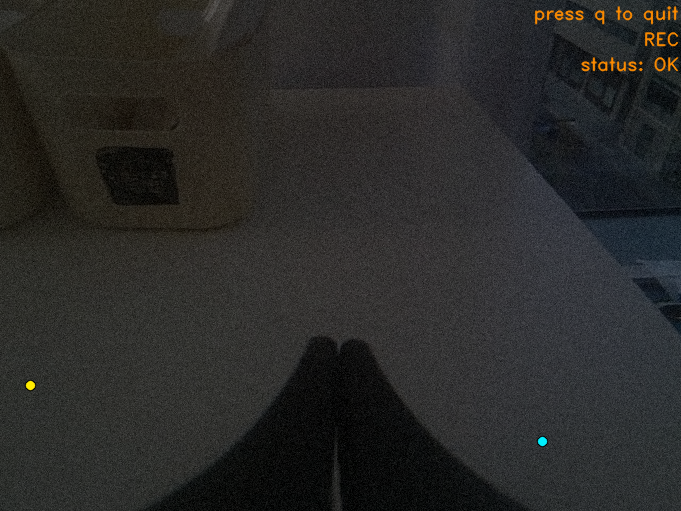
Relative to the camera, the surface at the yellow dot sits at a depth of 31.3 cm.
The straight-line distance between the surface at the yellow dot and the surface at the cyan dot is 29.3 cm.
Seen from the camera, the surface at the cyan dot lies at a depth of 28.2 cm.
